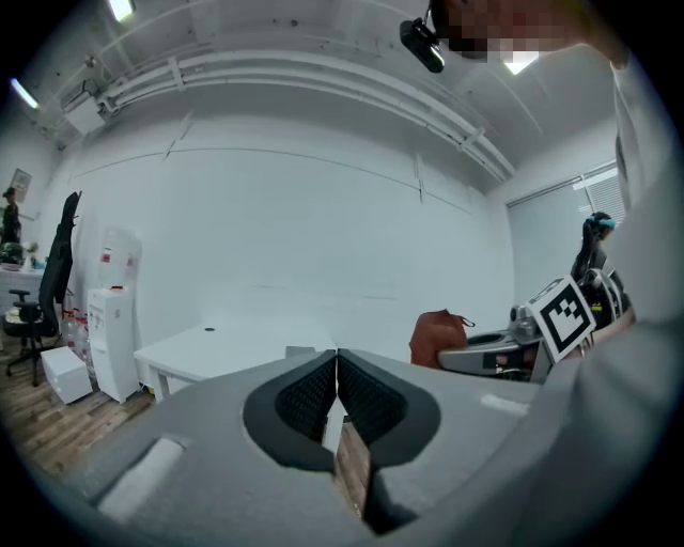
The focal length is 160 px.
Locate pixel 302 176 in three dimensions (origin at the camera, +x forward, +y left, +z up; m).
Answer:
(1.203, 0.316, 0.789)

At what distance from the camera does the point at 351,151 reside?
135.4 centimetres

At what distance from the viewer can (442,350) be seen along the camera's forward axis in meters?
0.18

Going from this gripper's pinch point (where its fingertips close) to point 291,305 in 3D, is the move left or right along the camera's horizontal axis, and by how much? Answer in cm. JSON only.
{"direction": "left", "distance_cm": 34.9}

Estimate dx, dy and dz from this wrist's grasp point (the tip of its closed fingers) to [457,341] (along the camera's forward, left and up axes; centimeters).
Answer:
(7.1, -15.1, -4.1)

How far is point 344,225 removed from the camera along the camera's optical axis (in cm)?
123.7

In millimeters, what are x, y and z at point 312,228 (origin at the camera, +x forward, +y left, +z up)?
(1169, 214, 328)

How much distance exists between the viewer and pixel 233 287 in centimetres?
97.5

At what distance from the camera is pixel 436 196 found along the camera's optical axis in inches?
62.11

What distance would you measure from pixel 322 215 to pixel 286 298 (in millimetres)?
676

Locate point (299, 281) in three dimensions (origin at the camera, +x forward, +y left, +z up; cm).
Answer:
(109.6, 28.8, -6.7)

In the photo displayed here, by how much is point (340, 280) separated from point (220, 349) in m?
0.85

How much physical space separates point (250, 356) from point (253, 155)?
1.52m

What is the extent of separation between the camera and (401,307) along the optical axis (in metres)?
1.27

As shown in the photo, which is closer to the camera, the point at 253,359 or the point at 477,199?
the point at 253,359

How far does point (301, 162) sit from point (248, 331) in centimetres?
139.8

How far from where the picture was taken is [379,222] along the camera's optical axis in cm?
132.4

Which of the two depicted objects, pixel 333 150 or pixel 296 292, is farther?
pixel 333 150

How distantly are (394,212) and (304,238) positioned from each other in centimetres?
85.5

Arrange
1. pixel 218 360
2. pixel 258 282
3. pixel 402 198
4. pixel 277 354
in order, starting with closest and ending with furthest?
pixel 218 360 < pixel 277 354 < pixel 258 282 < pixel 402 198

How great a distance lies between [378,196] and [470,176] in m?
1.94

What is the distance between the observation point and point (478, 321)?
1518 millimetres

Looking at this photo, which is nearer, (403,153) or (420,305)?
(420,305)

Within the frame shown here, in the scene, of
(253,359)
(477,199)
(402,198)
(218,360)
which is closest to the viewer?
(218,360)

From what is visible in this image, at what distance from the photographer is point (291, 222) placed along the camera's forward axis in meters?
1.13

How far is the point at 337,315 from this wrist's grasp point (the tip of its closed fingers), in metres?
1.05

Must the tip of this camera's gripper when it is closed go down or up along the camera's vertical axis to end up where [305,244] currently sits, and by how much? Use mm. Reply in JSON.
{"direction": "up", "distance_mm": 255}
